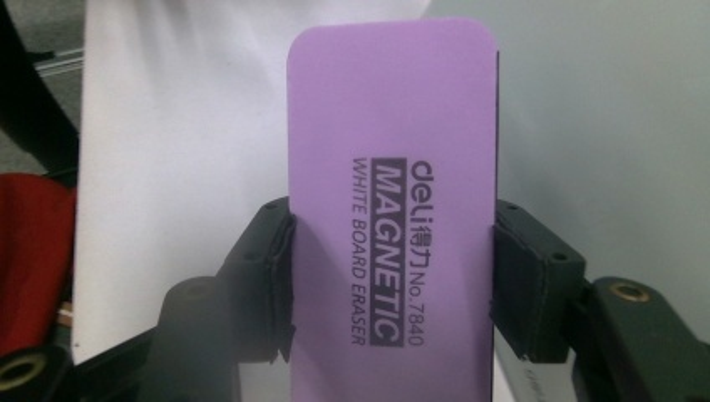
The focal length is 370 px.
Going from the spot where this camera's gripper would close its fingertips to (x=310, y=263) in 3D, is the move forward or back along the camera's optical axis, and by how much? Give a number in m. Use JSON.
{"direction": "back", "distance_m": 0.030}

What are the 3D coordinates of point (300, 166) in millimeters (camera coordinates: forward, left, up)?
(83, 12, 8)

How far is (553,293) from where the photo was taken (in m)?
0.065

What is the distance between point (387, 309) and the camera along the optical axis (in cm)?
8.0

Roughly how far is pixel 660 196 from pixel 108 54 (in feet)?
1.018

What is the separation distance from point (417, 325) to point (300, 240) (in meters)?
0.032

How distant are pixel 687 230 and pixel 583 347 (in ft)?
0.226

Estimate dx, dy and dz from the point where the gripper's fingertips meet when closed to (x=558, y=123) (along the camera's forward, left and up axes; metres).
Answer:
(0.021, -0.066, 0.035)

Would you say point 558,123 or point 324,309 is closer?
point 324,309

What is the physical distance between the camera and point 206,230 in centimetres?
19.2

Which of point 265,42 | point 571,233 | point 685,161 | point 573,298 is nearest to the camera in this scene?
point 573,298

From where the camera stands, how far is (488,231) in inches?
3.09

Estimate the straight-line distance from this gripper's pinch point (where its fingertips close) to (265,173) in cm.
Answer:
11.5

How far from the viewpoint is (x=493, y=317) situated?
8.0 cm

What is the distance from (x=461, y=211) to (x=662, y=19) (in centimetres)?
9.0

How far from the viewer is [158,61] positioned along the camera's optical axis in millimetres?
244

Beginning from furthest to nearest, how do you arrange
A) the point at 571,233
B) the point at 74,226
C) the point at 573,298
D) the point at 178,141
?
the point at 74,226 > the point at 178,141 > the point at 571,233 > the point at 573,298

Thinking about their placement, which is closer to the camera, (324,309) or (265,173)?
(324,309)

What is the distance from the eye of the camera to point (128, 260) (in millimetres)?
184

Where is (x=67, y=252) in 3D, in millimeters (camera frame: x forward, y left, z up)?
(262, 208, -37)

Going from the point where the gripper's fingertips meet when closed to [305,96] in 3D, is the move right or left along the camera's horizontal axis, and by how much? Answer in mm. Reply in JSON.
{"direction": "left", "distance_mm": 20}

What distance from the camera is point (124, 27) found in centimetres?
25.8

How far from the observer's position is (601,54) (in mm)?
119

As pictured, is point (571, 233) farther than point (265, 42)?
No

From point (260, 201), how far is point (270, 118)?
5.7 centimetres

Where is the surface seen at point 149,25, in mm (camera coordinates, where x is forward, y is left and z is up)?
(259, 147, 125)

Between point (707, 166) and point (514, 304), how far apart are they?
0.243ft
